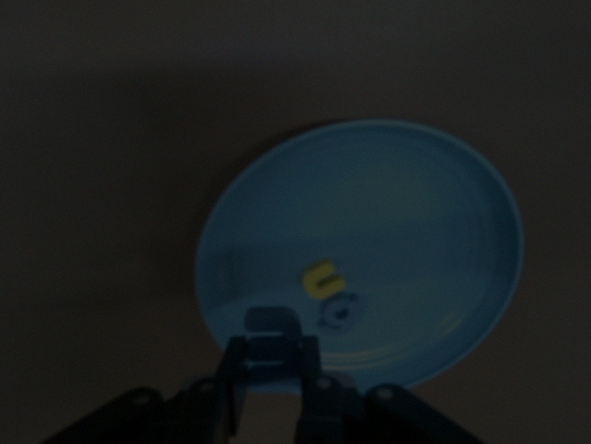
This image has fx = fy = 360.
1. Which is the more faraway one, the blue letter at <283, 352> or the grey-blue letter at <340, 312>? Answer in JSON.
{"value": "grey-blue letter"}
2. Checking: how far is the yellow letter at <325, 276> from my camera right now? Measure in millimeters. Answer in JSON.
{"value_mm": 231}
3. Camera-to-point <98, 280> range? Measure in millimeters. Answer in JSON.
{"value_mm": 236}
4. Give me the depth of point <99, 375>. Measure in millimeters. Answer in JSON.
{"value_mm": 272}
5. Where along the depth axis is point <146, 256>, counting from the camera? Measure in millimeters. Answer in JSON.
{"value_mm": 230}
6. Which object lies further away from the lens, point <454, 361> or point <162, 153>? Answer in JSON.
{"value": "point <454, 361>"}
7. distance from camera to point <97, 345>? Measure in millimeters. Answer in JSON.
{"value_mm": 260}
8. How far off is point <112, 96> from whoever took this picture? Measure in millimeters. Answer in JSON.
{"value_mm": 188}
